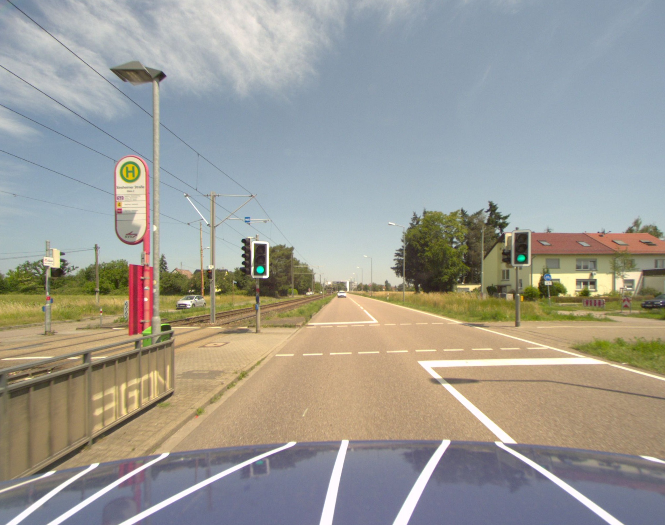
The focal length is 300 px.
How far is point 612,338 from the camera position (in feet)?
29.3

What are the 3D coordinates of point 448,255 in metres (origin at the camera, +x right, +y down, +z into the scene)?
(20.61, -1.20, 52.28)

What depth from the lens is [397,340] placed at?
9.64 meters

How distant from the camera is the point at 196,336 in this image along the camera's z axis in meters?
11.9

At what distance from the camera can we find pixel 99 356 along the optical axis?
837 centimetres

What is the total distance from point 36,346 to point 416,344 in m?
12.5

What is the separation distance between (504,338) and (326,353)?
6.11 m

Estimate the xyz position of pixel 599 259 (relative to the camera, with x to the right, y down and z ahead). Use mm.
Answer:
(35971, -375, 38814)

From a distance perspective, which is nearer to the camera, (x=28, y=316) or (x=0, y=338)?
(x=0, y=338)

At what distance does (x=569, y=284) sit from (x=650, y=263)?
11.8 m

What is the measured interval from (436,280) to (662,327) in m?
43.2

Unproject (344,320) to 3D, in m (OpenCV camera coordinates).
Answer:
(0.69, 3.19, 16.20)

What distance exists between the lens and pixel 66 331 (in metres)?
14.8

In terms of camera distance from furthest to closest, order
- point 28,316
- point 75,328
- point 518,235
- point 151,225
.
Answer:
point 28,316, point 75,328, point 518,235, point 151,225

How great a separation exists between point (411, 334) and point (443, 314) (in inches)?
335

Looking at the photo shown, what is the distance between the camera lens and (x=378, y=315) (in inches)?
748

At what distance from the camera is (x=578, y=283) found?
141 feet

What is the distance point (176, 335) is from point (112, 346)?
2.35 m

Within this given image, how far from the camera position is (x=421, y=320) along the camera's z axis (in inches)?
623

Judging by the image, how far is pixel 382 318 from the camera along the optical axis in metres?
17.3

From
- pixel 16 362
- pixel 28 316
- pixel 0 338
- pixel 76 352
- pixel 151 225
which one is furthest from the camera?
pixel 28 316

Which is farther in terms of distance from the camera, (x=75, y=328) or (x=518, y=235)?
(x=75, y=328)
